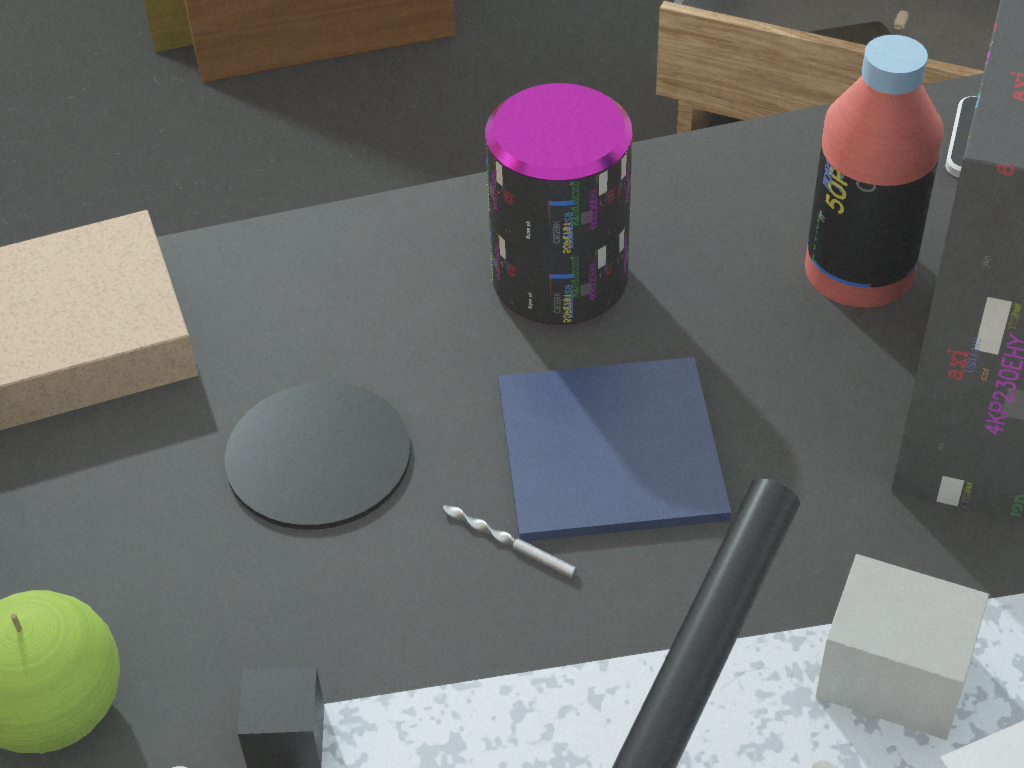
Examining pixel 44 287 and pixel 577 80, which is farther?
pixel 577 80

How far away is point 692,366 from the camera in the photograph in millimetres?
900

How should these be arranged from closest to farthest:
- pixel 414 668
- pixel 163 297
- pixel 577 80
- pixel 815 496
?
pixel 414 668 → pixel 815 496 → pixel 163 297 → pixel 577 80

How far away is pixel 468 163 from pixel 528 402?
1.272m

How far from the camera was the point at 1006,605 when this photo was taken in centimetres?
80.4

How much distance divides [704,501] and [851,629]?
0.121 m

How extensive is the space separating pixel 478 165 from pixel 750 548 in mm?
1484

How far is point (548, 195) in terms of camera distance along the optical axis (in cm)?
85.9

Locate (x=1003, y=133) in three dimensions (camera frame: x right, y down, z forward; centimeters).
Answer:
(19.8, -10.1, 70.1)

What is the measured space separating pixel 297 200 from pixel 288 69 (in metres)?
0.255

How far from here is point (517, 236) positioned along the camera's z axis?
88.8 centimetres

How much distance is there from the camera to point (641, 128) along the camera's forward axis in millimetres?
2161

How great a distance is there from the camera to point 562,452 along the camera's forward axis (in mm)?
864

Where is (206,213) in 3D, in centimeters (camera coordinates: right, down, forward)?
(-36.5, -20.4, 207.9)

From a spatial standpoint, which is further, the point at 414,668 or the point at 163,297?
the point at 163,297

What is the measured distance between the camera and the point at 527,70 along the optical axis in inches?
88.36

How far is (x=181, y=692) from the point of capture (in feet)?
2.576
